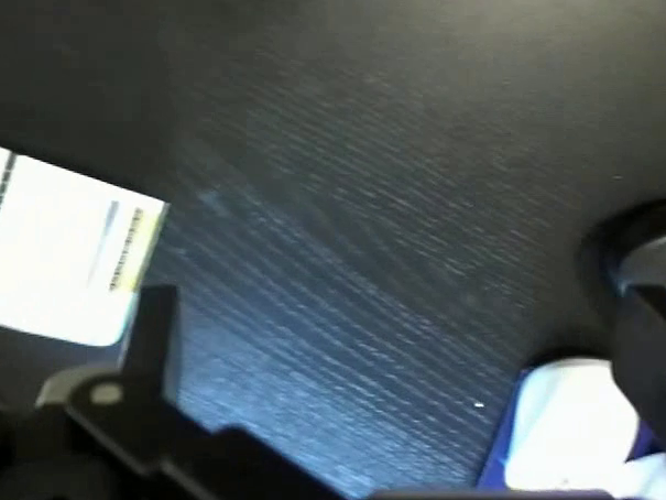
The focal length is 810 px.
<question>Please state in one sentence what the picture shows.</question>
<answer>The picture shows a dark, wood-grained surface with a pale, flat, card-like item at the left, a white and blue object at the lower right, and dark gripper parts along the bottom edge.</answer>
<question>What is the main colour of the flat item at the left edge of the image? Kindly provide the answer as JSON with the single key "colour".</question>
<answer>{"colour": "white"}</answer>
<question>Distance of the point at (4, 224) from the lens? I need it in mm. A rough figure will do. Tell me briefly.</question>
<answer>Close to 413 mm.</answer>
<question>distance camera the surface at (51, 421)
I need it in mm. A rough figure will do. Tell me briefly.</question>
<answer>Roughly 114 mm from the viewpoint.</answer>
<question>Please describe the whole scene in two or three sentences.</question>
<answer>A dark surface with a visible wood-grain texture fills most of the view, with a bluish sheen towards the bottom. A bright, flat item with a yellowish strip near one edge lies at the left, while a white and blue object and a dark rounded object are partly visible at the right. Black parts, apparently belonging to a gripper, intrude at the bottom of the frame.</answer>
